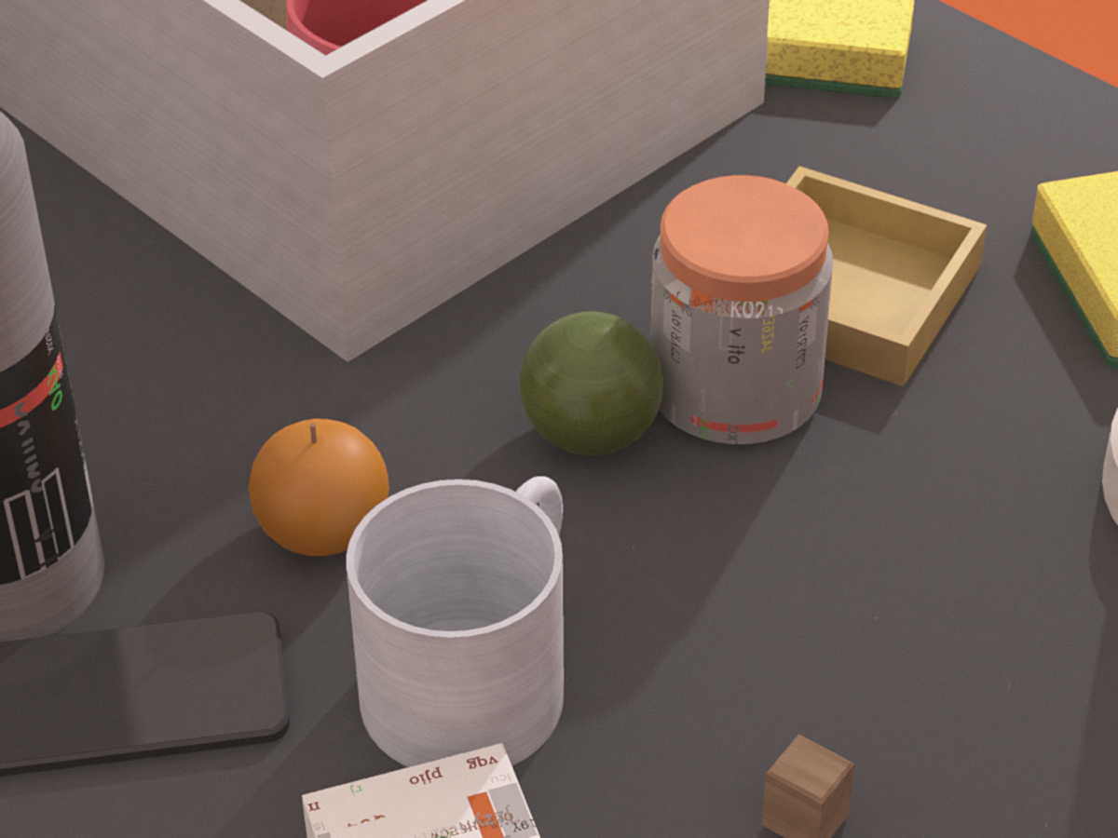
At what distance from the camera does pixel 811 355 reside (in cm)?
115.9

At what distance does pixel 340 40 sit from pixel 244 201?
0.491 feet

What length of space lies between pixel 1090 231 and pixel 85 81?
513 millimetres

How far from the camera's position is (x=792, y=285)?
112.3cm

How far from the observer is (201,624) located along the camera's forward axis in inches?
43.16

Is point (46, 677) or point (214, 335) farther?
point (214, 335)

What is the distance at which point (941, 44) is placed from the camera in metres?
1.42

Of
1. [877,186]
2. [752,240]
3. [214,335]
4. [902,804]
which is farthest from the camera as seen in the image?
[877,186]

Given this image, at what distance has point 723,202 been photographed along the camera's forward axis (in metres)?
1.15

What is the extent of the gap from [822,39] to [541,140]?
203 mm

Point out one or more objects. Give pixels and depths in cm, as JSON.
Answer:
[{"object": "jar", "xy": [741, 308], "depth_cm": 112.4}, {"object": "block", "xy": [807, 791], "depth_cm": 99.4}]

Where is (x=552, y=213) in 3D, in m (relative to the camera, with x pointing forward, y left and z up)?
(1.290, 0.004, 0.105)

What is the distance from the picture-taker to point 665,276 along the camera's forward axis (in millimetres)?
1142

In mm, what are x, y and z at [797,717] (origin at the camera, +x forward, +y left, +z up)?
(1067, -101, -126)

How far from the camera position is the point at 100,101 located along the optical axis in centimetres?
128.8

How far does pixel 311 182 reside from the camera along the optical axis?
1.17 meters

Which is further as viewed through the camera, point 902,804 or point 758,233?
point 758,233

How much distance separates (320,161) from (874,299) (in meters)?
0.29
